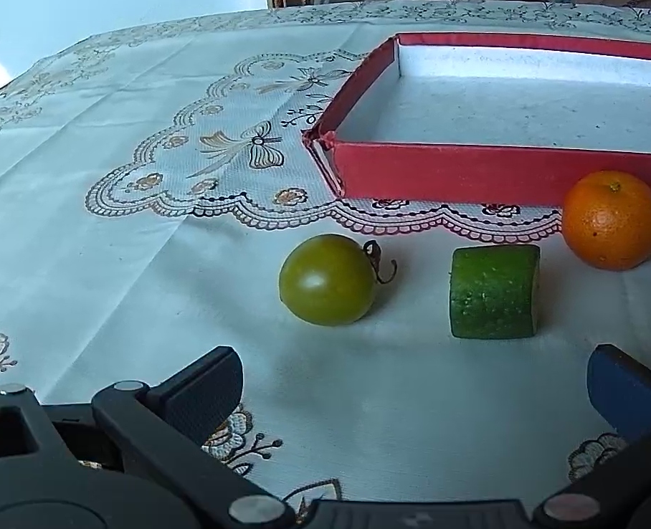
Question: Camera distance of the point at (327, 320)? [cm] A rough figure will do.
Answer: 19 centimetres

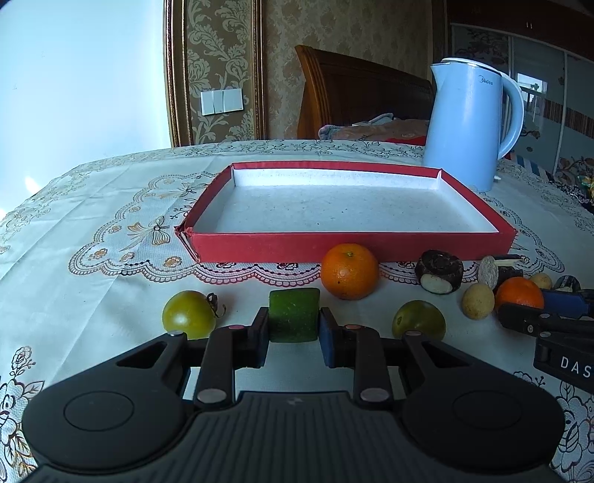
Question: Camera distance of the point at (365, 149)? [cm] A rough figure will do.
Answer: 60 centimetres

